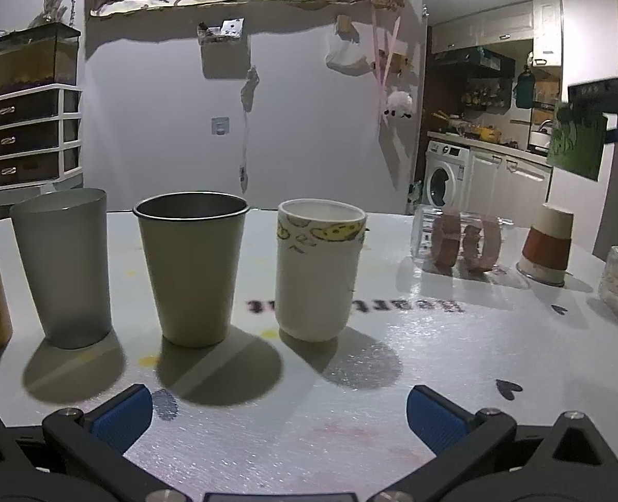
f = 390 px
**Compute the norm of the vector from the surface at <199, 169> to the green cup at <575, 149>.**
107.6 cm

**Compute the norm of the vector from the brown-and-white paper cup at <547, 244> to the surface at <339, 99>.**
89.9 cm

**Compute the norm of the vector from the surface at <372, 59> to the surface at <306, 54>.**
21.5 cm

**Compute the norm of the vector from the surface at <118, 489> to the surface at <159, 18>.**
129.2 cm

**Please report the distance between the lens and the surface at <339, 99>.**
118.6 cm

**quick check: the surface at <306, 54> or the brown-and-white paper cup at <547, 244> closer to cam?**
the brown-and-white paper cup at <547, 244>

